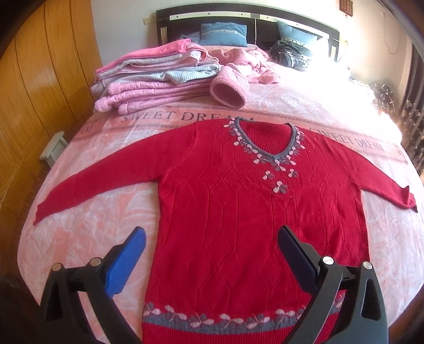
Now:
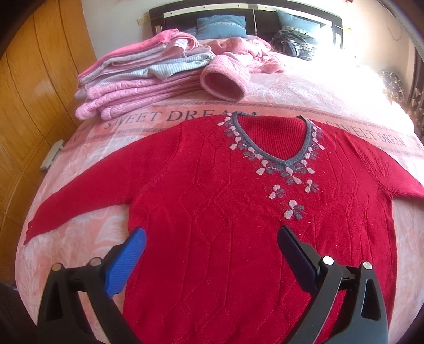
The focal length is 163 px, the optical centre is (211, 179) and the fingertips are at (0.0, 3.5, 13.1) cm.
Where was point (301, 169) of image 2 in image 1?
[286, 161]
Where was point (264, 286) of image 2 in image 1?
[262, 236]
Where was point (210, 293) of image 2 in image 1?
[224, 241]
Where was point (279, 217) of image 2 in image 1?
[270, 191]
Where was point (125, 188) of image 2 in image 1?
[152, 169]
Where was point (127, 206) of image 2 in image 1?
[155, 182]
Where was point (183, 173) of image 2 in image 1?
[199, 159]
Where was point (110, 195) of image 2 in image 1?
[138, 175]
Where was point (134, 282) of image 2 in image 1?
[164, 237]
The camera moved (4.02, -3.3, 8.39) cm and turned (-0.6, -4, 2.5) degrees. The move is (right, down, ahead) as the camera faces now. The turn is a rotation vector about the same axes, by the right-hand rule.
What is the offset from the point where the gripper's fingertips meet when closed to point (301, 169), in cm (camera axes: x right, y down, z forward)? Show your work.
Match in image 1: (286, 161)
Lens distortion: too large to triangulate
Depth ≈ 21.9 cm
Right of the camera ≈ 13.6 cm
Down from the camera ≈ -1.6 cm
From the fingertips = (right, down, depth) - fingertips = (13.6, -1.6, 21.9) - (0.0, 3.5, 13.1) = (13.6, -5.1, 8.8) cm
Between the fingers? no
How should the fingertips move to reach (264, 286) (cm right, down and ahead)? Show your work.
Match in image 1: (262, 236)
Lens distortion: too large to triangulate
Depth ≈ 13.8 cm
Right of the camera ≈ 5.6 cm
Down from the camera ≈ 11.2 cm
From the fingertips = (right, down, depth) - fingertips = (5.6, 11.2, 13.8) - (0.0, 3.5, 13.1) = (5.6, 7.7, 0.7) cm
Between the fingers? no
